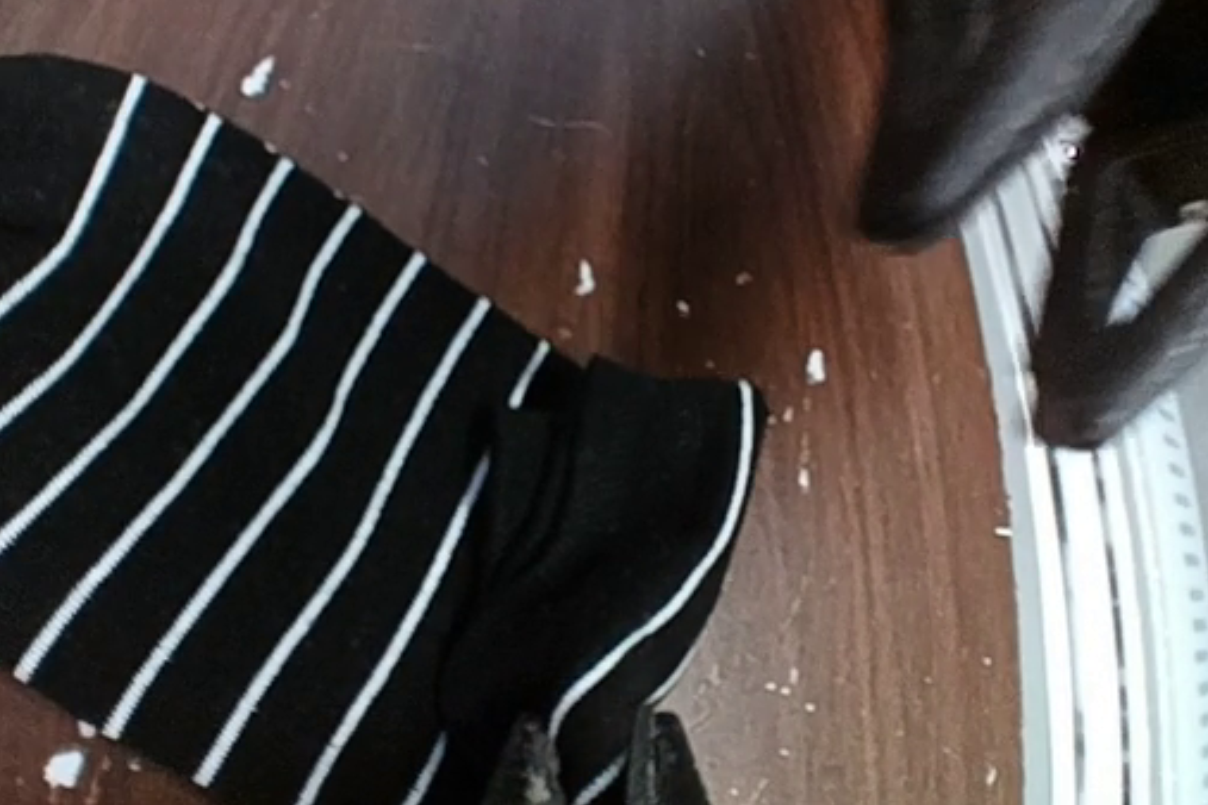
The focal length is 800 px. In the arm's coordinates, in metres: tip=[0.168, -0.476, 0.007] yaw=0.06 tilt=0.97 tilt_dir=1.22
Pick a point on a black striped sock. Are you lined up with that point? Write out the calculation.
Black striped sock: at (244, 482)
Spot straight below the gripper: (594, 746)
Error right in the picture ≈ -0.045 m
Error up in the picture ≈ 0.030 m
Picture right, in the arm's axes = (cos(yaw), sin(yaw)) = (cos(0.06), sin(0.06)) = (0.998, 0.060)
Picture up, in the arm's axes = (-sin(yaw), cos(yaw)) = (-0.060, 0.998)
Move = error right × picture right + error up × picture up = -0.045 × (0.998, 0.060) + 0.030 × (-0.060, 0.998) = (-0.047, 0.027) m
New position = tip + move = (0.168, -0.476) + (-0.047, 0.027) = (0.121, -0.449) m
Distance to move = √((-0.047)² + 0.027²) = 0.054 m
Lined up (within 0.02 m)? 0.054 ≥ 0.02, so no
